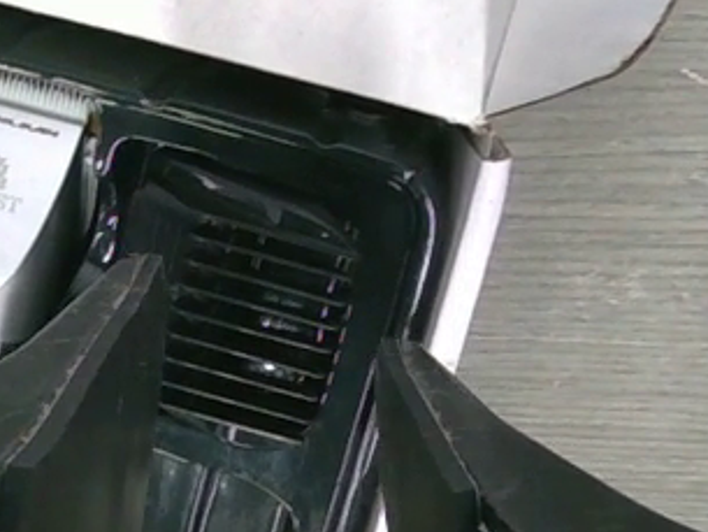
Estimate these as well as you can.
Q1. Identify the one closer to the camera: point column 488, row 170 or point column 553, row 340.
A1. point column 488, row 170

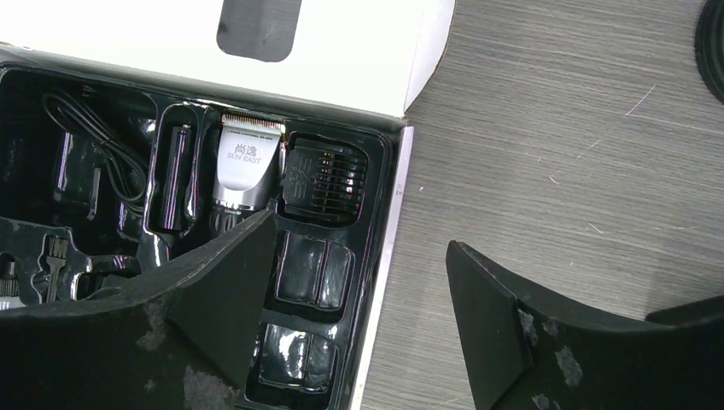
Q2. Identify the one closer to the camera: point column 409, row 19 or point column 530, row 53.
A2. point column 409, row 19

